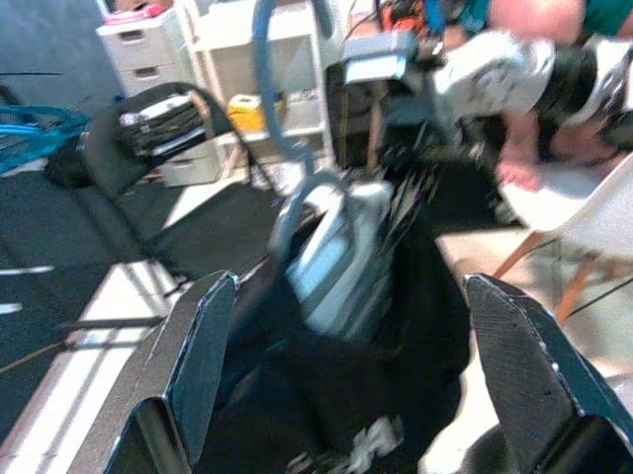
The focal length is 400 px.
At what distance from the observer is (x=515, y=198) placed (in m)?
0.95

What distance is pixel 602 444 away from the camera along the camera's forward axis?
0.06 m

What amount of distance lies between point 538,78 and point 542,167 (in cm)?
69.3

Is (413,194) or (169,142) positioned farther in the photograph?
(169,142)

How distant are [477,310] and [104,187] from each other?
38.02 inches

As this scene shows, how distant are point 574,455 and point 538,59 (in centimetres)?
33.7

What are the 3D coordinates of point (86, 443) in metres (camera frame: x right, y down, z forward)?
(-0.035, 0.032, 0.060)

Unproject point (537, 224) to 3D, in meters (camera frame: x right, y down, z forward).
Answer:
(0.504, -0.022, 0.908)

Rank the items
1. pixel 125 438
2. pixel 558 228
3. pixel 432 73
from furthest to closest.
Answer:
1. pixel 558 228
2. pixel 432 73
3. pixel 125 438

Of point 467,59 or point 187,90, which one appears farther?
point 187,90

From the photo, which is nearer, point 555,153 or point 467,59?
point 467,59

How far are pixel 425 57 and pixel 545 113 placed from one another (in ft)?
0.47

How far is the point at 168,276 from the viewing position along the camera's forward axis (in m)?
0.94

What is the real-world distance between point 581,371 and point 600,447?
0.01m

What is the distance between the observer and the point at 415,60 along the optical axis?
0.28m

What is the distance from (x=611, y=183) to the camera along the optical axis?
67.2cm

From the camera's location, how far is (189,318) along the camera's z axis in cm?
8.0

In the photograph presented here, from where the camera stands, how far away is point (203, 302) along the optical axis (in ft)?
0.28

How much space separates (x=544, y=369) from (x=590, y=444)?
13 millimetres

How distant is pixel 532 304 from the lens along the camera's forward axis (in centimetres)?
8.5

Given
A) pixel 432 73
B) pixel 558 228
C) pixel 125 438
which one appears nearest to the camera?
pixel 125 438

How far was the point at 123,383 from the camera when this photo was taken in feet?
0.23

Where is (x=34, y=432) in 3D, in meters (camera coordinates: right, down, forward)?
(-0.709, 0.496, 0.994)
